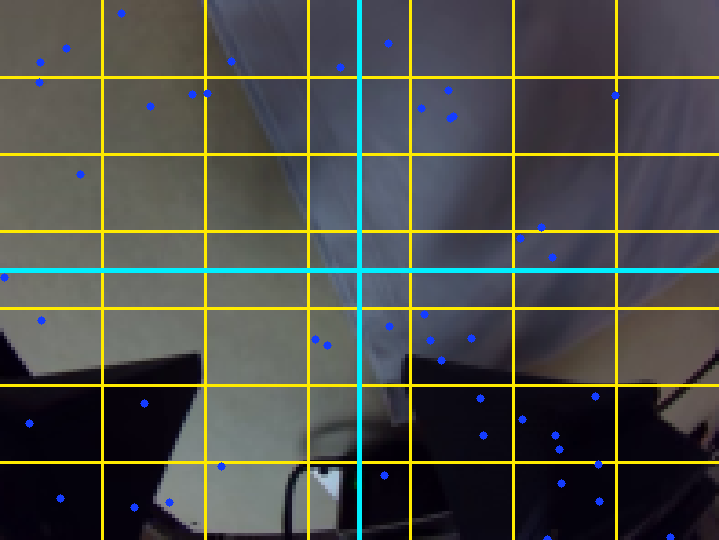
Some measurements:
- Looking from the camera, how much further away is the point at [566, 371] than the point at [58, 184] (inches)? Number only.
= 2
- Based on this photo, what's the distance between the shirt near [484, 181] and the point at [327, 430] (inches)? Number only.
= 6
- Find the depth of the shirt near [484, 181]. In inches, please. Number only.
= 5
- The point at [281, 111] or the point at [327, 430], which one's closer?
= point at [281, 111]
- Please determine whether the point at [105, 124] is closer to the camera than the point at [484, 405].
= no
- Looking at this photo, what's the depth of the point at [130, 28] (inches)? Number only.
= 4
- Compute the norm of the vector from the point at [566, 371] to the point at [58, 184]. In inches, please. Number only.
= 12
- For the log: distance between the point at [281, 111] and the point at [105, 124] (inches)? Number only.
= 3
